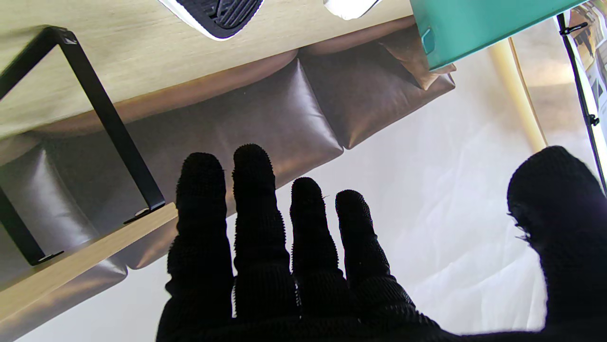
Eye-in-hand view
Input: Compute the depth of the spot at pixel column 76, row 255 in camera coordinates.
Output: 158 millimeters
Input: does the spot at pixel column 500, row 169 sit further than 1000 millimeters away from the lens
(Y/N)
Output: N
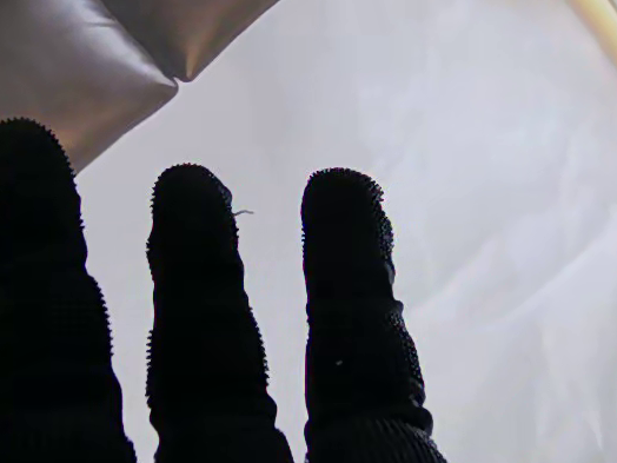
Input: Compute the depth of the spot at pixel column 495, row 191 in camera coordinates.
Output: 782 millimeters
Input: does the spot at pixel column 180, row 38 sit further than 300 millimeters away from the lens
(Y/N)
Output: Y
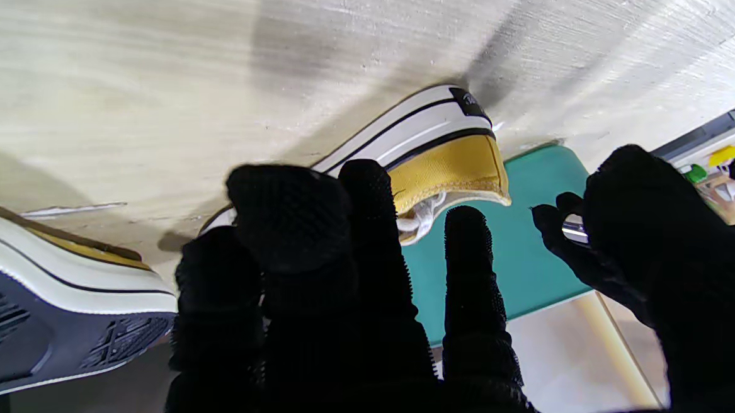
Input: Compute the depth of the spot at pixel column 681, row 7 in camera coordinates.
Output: 202 millimeters
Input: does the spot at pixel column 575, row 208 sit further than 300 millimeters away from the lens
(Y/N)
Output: N
